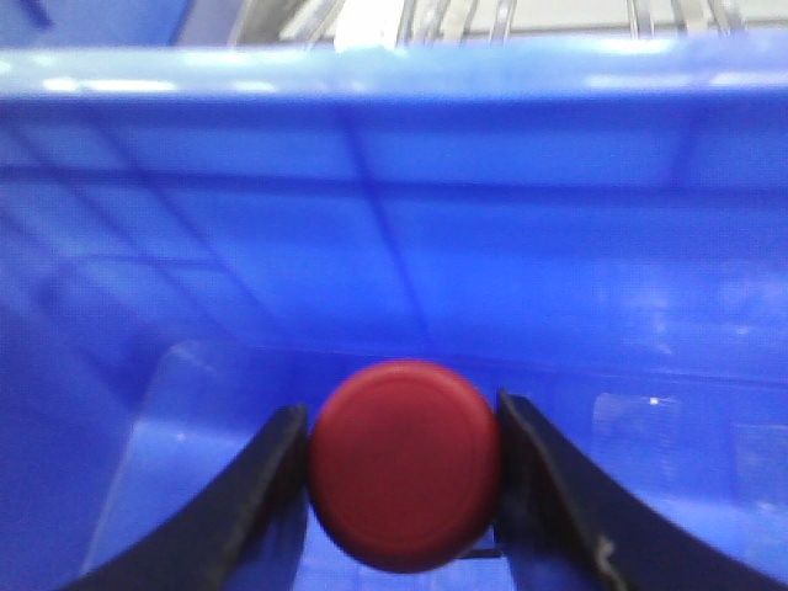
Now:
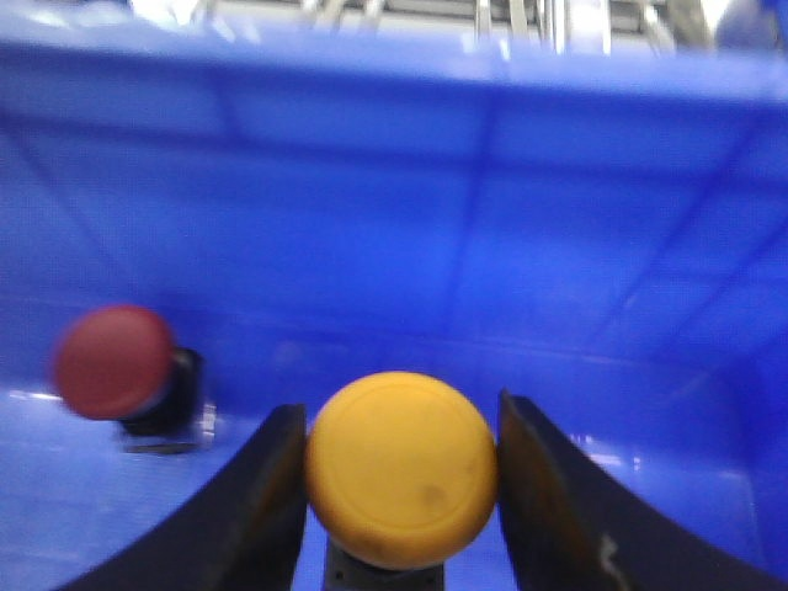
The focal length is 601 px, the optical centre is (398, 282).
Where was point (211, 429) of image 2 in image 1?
hidden
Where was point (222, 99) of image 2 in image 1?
[714, 145]
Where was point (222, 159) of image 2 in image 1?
[660, 212]
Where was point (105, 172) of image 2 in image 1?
[493, 234]
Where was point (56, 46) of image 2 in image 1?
[521, 105]
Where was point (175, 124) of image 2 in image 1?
[624, 179]
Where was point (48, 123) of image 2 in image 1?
[457, 189]
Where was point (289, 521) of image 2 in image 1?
on the gripper
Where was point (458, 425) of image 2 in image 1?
moved
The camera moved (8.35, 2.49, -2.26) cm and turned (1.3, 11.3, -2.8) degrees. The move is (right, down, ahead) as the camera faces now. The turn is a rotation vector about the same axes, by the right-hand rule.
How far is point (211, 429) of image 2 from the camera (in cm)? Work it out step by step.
Match in image 1: hidden, so can't triangulate
Estimated depth ≈ 24.9 cm
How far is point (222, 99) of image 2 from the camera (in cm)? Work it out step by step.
Match in image 1: (714, 145)
Lens distortion: small
Corrected for the turn = (714, 145) rotated by (-1.3, -11.3, 2.8) degrees = (580, 181)
Shift in x = 580 - 222 = 358 px
Pixels from centre = 580 - 398 = 182 px
Depth = (focal length * move right - pixels from centre * move ahead) / shift = (601 * 8.35 - 182 * (-2.26)) / 358 = (5018.35 - (-411.32)) / 358 = 5429.67 / 358 = 15.2 cm
